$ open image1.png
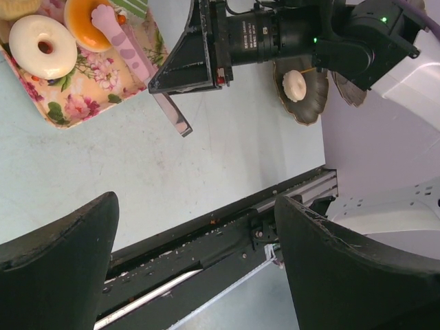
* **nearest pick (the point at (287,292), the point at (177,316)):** the point at (177,316)
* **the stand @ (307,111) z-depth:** 0.716 m
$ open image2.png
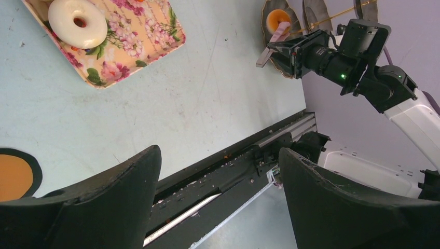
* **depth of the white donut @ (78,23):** 0.307 m
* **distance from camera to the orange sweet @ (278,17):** 0.609 m
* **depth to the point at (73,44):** 0.297 m
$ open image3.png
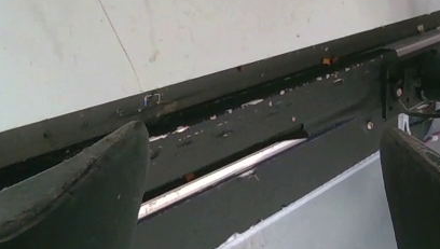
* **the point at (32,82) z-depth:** 0.288 m
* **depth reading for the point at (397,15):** 0.529 m
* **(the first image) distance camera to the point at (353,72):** 0.303 m
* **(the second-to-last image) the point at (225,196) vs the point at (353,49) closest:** the point at (353,49)
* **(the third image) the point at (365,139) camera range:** 0.531 m
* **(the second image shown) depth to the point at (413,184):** 0.422 m
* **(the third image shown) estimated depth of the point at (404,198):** 0.120 m
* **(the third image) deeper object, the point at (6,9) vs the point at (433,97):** the point at (433,97)
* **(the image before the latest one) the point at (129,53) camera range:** 0.375 m
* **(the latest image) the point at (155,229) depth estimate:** 0.368 m
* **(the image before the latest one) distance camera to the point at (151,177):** 0.129 m
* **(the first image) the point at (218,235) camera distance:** 0.545 m
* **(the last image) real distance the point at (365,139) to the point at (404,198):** 0.428 m
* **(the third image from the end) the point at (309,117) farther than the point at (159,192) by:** 0.256 m
